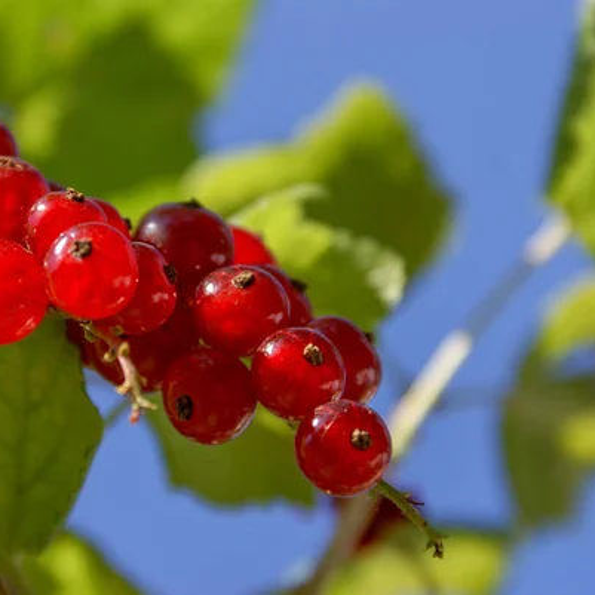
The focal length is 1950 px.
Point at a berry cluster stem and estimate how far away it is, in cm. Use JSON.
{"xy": [126, 371], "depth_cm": 15.5}
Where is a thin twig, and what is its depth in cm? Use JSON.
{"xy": [469, 336], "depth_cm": 22.8}
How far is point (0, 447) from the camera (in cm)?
17.7
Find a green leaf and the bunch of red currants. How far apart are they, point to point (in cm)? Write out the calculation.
Green leaf: pixel (347, 175), depth ≈ 25.9 cm
Bunch of red currants: pixel (134, 300), depth ≈ 15.9 cm
Difference across the image ≈ 3.0 cm
Depth difference = 25.9 − 15.9 = 10.0 cm
Distance = √(difference across the image² + depth difference²) = √(3.0² + 10.0²) = 10.4 cm
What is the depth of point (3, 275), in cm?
15.7
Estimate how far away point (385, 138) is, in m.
0.26
